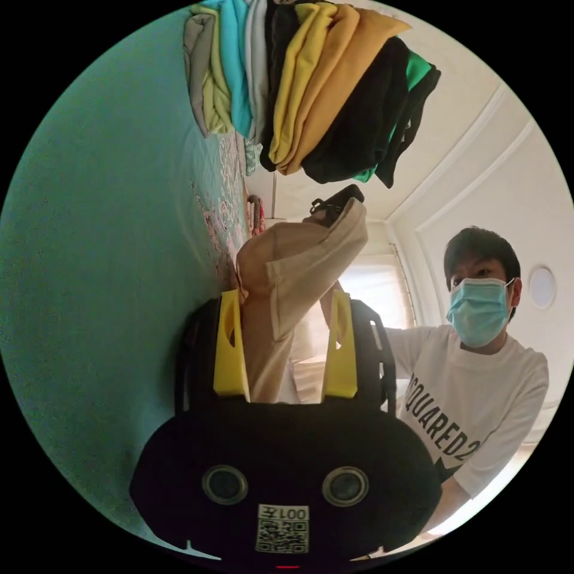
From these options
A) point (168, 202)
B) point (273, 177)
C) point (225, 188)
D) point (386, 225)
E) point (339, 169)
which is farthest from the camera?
point (386, 225)

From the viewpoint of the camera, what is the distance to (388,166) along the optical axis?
0.232m

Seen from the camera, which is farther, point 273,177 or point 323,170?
point 273,177

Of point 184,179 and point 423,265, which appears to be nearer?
point 184,179

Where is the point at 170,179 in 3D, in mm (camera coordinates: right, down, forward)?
(-107, -101, 109)

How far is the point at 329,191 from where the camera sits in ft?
6.750

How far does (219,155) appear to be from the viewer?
0.345m

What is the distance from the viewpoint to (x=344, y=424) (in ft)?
0.146

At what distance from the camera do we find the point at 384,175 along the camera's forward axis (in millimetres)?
257

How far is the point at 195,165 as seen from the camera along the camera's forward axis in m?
0.175

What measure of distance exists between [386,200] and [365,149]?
2735mm

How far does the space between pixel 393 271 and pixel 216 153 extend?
3.012 metres

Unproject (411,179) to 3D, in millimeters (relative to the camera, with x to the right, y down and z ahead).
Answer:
(1715, -1569, 1671)

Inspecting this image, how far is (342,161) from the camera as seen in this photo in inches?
7.83

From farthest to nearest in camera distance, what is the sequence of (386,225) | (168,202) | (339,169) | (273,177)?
(386,225) > (273,177) > (339,169) > (168,202)

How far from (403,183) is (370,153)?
101.11 inches

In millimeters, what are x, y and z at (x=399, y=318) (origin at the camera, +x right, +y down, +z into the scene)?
(1823, 449, 2432)

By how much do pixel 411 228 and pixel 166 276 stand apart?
10.361ft

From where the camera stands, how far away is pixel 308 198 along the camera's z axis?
2.197 m

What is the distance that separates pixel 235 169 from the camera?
2.395 ft

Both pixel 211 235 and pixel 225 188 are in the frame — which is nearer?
pixel 211 235

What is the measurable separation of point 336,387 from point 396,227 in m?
3.368

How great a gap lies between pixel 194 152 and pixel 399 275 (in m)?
3.149
